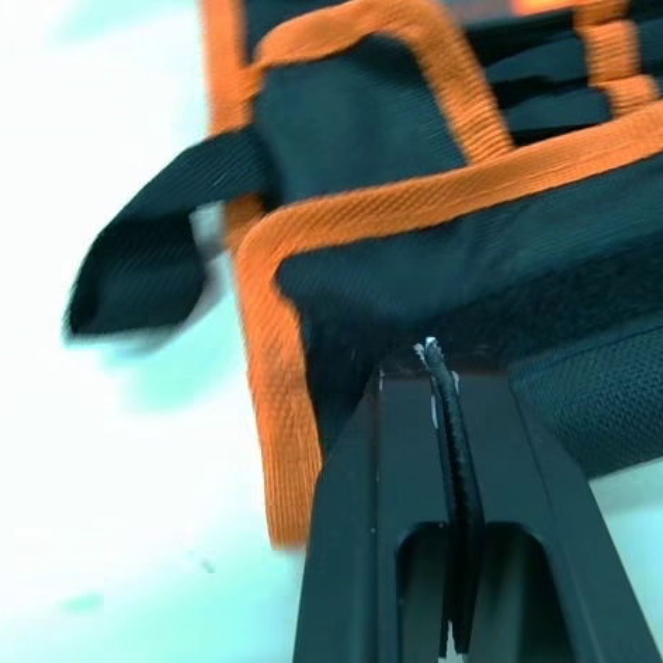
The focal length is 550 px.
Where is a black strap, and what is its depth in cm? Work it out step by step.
Location: (141, 280)
Edges: (105, 333), (237, 132)
Span in the image = sqrt((237 - 105)**2 + (333 - 132)**2) = 240 px
Real span ~ 5.0 cm
Depth = focal length * real span / span in the image = 550 * 5.0 / 240 = 11.5 cm
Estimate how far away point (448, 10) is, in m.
0.12
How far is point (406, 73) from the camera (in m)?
0.12
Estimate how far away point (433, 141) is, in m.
0.12
